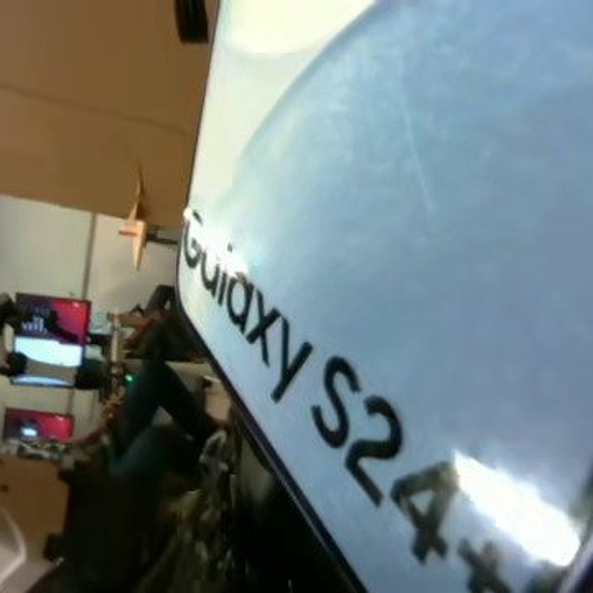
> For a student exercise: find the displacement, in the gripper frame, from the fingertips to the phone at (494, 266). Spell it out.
Right one inch; up two inches; back two inches
